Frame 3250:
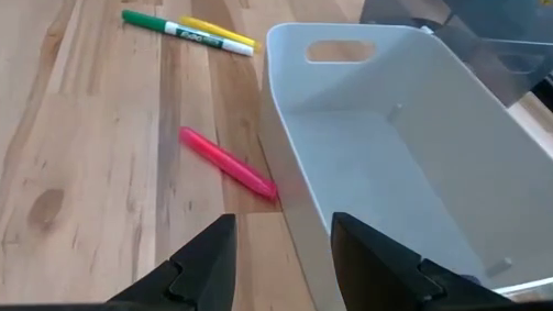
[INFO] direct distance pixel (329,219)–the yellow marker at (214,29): 22.7 centimeters
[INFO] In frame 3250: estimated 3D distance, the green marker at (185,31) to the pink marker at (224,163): 16.9 centimeters
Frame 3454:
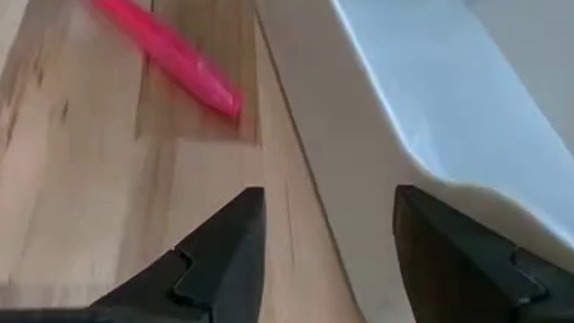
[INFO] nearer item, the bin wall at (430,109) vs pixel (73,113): pixel (73,113)
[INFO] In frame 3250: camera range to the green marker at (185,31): 34.8 centimeters
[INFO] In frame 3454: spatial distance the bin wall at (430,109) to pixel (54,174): 14.7 centimeters
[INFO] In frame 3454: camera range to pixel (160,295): 6.2 centimeters
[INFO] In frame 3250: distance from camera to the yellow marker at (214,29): 35.7 centimeters
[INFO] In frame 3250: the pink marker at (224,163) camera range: 25.1 centimeters
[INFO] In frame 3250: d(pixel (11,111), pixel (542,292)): 39.2 centimeters
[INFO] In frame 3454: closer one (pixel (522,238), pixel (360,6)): pixel (522,238)
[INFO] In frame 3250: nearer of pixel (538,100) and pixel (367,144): pixel (367,144)
